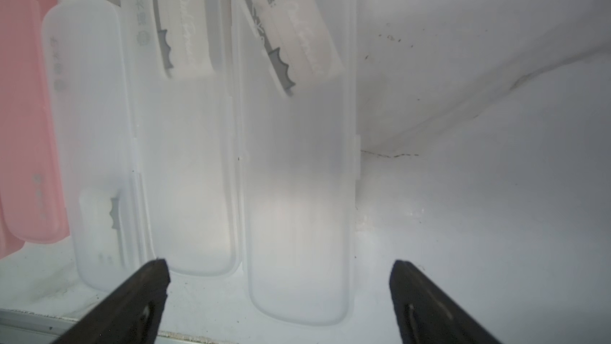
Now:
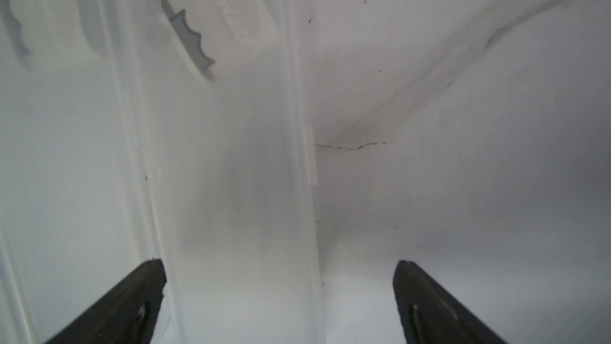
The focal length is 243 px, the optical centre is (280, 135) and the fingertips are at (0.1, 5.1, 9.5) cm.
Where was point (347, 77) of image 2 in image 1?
[391, 102]
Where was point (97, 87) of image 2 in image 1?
[213, 94]
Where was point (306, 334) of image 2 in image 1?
[339, 293]
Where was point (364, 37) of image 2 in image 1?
[408, 73]
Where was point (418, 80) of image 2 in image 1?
[449, 109]
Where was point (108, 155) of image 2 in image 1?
[214, 140]
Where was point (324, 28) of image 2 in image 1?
[377, 64]
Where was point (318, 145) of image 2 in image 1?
[363, 151]
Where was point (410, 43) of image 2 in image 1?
[445, 80]
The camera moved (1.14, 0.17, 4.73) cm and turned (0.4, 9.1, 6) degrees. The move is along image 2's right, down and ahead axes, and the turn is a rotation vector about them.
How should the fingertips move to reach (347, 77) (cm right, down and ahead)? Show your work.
In image 1: (391, 102)
Lens distortion: small
Corrected for the turn = (391, 102) rotated by (-0.4, -9.1, -6) degrees = (343, 97)
Shift in y = 97 - 77 = 20 px
Pixels from centre = 97 - 135 = -38 px
Depth = (focal length * move down - pixels from centre * move ahead) / shift = (243 * 0.17 - (-38) * 4.73) / 20 = (41.31 - (-179.74)) / 20 = 221.05 / 20 = 11.1 cm
Right of the camera ~ 3.1 cm
Down from the camera ~ -2.5 cm
Offset = (right, down, depth) - fingertips = (3.1, -2.5, 11.1) - (0.1, 5.1, 9.5) = (3.0, -7.6, 1.6) cm
Between the fingers? no
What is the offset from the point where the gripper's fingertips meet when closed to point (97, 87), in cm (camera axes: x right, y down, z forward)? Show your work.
In image 1: (213, 94)
Lens distortion: small
Corrected for the turn = (213, 94) rotated by (-0.4, -9.1, -6) degrees = (165, 103)
Shift in x = 165 - 97 = 68 px
Pixels from centre = 165 - 280 = -115 px
Depth = (focal length * move right - pixels from centre * move ahead) / shift = (243 * 1.14 - (-115) * 4.73) / 68 = (277.02 - (-543.95)) / 68 = 820.97 / 68 = 12.1 cm
Right of the camera ~ -9.1 cm
Down from the camera ~ -2.2 cm
Offset = (right, down, depth) - fingertips = (-9.1, -2.2, 12.1) - (0.1, 5.1, 9.5) = (-9.2, -7.3, 2.6) cm
Between the fingers? no
